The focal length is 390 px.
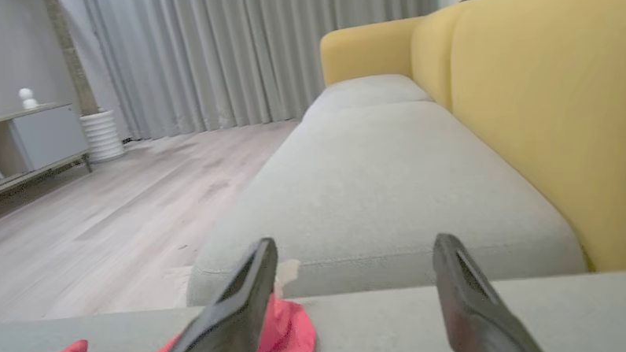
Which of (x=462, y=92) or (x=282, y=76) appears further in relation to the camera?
(x=282, y=76)

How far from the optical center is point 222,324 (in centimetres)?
7.8

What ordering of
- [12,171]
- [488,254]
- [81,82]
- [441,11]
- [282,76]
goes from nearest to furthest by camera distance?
1. [488,254]
2. [441,11]
3. [12,171]
4. [81,82]
5. [282,76]

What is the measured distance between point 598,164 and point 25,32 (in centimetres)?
357.6

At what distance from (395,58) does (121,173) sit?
77.68 inches

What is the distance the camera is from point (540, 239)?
0.486m

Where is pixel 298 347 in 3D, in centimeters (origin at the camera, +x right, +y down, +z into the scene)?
(-1.1, 13.0, 28.5)

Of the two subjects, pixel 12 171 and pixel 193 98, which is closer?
pixel 12 171

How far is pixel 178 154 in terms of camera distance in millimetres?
2994

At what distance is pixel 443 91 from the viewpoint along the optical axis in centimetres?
151.4

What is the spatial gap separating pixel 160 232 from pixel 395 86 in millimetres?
1267

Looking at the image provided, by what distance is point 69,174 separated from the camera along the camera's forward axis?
9.819 ft

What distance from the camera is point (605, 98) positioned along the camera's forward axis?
455mm

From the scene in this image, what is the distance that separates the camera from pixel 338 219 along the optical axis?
1.876 feet

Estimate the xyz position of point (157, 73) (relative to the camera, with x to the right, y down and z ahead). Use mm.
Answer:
(-1374, -900, 3720)

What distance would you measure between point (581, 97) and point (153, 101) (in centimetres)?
379.4

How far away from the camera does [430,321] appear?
0.300 m

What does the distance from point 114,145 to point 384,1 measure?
2.451 m

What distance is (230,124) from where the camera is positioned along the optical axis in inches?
149.45

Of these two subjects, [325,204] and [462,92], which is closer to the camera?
[325,204]

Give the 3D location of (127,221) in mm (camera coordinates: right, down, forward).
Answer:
(-831, 210, 1814)

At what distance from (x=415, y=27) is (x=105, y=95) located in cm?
266.9

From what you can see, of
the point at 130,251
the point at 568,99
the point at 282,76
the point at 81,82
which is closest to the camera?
the point at 568,99
